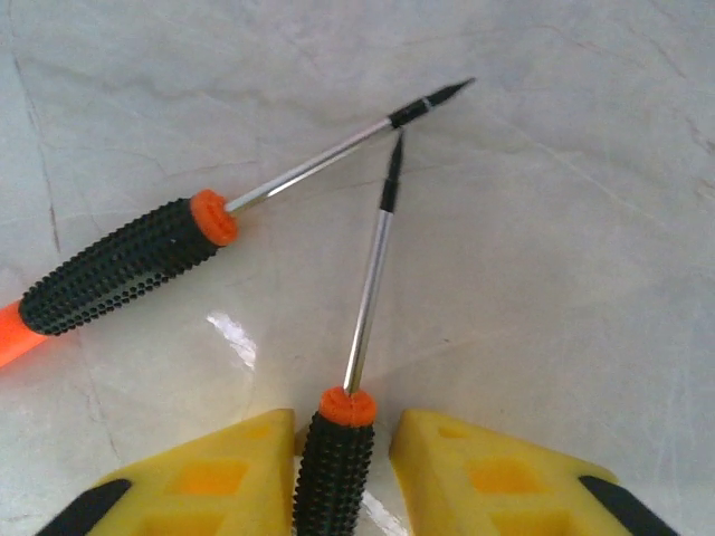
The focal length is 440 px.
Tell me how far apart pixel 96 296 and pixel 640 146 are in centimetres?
10.5

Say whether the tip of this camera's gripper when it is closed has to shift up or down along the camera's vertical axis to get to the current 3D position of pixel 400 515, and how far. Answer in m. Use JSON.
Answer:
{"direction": "down", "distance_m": 0.017}

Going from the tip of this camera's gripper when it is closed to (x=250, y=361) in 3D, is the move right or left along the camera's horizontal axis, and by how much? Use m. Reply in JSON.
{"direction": "left", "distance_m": 0.022}

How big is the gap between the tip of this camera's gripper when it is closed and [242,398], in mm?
25

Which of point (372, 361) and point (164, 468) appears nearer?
point (164, 468)

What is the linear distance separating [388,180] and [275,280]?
30 mm

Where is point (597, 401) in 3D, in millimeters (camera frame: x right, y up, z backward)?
(48, -26, -84)

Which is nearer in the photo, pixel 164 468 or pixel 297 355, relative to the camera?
pixel 164 468

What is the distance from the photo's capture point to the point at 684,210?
78 mm

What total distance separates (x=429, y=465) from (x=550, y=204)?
5.1cm

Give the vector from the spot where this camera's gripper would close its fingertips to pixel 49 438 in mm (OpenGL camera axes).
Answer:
(-72, -5, -10)

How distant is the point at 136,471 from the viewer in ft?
0.21

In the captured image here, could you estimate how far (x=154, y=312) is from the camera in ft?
0.31

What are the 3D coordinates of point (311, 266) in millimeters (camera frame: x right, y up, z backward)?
(-8, 1, -88)

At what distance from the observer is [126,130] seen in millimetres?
90

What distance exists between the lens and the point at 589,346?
0.08m

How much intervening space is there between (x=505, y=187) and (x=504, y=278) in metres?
0.02

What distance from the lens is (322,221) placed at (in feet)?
0.28

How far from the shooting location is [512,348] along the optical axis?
0.279 feet

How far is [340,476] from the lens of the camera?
3.22 inches

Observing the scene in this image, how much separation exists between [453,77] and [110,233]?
7.2 centimetres

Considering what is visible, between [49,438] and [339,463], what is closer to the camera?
[339,463]

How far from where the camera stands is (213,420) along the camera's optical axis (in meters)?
0.10

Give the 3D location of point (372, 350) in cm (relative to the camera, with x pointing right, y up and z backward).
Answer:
(0.4, -1.6, -8.9)

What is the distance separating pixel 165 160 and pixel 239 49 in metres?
0.03
